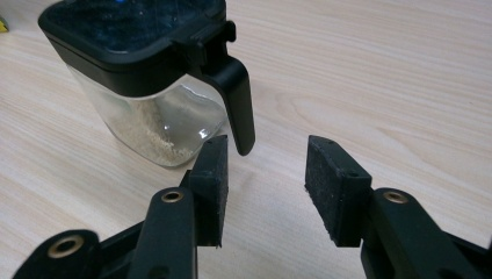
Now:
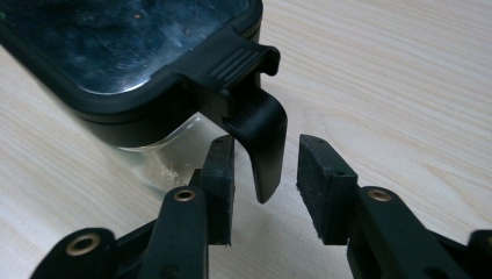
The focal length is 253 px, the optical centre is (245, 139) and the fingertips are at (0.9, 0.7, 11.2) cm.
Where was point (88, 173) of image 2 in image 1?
[101, 154]
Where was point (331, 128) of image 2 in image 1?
[299, 107]
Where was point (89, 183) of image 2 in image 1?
[102, 161]
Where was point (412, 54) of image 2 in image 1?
[363, 49]
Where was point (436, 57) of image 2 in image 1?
[384, 50]
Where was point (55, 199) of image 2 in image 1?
[75, 174]
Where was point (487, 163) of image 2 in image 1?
[428, 123]
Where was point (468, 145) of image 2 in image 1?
[412, 111]
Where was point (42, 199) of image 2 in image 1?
[64, 175]
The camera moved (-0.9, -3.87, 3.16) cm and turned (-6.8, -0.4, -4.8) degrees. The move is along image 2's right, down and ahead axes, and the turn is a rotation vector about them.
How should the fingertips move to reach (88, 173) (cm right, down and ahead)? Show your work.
Same point in image 1: (101, 154)
Lens distortion: small
With the camera's turn undone = (101, 154) rotated by (6.8, 0.4, 4.8) degrees = (103, 112)
Disparity in y = 112 - 173 = -61 px
Pixels from centre = 112 - 139 = -27 px
Depth = (focal length * move down - pixels from centre * move ahead) / disparity = (253 * (-3.87) - (-27) * 3.16) / (-61) = (-979.11 - (-85.32)) / (-61) = -893.79 / (-61) = 14.7 cm
Right of the camera = (x - centre x) * depth / focal length = (88 - 245) * 14.7 / 253 = -9.1 cm
Down from the camera = (y - centre y) * depth / focal length = (173 - 139) * 14.7 / 253 = 2.0 cm
Offset = (right, down, depth) - fingertips = (-9.1, 2.0, 14.7) - (0.9, 0.7, 11.2) = (-10.0, 1.3, 3.5) cm
Between the fingers? no
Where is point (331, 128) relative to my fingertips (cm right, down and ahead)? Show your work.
Same point in image 1: (299, 107)
Lens distortion: small
With the camera's turn undone = (299, 107) rotated by (6.8, 0.4, 4.8) degrees = (306, 81)
Disparity in y = 81 - 128 = -47 px
Pixels from centre = 81 - 139 = -58 px
Depth = (focal length * move down - pixels from centre * move ahead) / disparity = (253 * (-3.87) - (-58) * 3.16) / (-47) = (-979.11 - (-183.28)) / (-47) = -795.83 / (-47) = 16.9 cm
Right of the camera = (x - centre x) * depth / focal length = (331 - 245) * 16.9 / 253 = 5.7 cm
Down from the camera = (y - centre y) * depth / focal length = (128 - 139) * 16.9 / 253 = -0.7 cm
Offset = (right, down, depth) - fingertips = (5.7, -0.7, 16.9) - (0.9, 0.7, 11.2) = (4.8, -1.4, 5.7) cm
Between the fingers? no
